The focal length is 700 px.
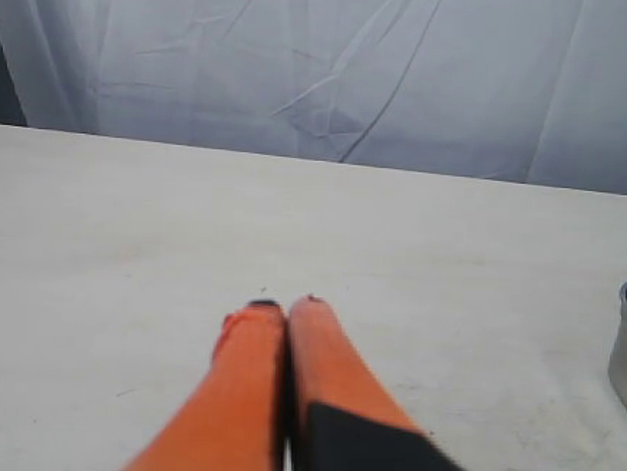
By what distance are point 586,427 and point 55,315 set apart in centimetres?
32.9

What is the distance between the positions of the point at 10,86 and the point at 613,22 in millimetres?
672

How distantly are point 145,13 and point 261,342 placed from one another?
2.215 ft

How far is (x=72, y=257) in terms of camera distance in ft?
1.63

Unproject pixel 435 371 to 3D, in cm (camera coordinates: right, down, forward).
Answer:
(7.7, 8.5, 46.5)

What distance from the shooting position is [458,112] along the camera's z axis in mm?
788

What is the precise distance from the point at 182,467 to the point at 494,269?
54.2cm

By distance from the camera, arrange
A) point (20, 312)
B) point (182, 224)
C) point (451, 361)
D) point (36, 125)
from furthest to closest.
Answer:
1. point (36, 125)
2. point (182, 224)
3. point (451, 361)
4. point (20, 312)

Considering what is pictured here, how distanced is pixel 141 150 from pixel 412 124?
0.30m

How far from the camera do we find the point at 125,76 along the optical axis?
2.427 ft

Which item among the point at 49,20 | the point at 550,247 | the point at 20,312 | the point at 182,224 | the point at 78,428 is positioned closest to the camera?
the point at 78,428

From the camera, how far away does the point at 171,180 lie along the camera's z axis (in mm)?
626

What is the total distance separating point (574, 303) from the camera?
566mm

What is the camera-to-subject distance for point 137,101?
29.70 inches

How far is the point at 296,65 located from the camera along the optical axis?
29.39 inches

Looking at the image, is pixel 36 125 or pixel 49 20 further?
pixel 36 125

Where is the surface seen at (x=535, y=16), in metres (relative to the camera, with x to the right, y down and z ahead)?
(0.233, -0.230, 0.739)

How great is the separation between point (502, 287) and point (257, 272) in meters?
0.19

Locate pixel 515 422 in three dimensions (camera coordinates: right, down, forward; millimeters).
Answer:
(118, 109, 438)

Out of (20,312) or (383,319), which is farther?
(383,319)

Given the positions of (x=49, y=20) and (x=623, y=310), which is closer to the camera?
(x=623, y=310)

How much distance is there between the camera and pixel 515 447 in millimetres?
421

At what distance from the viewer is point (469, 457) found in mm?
408
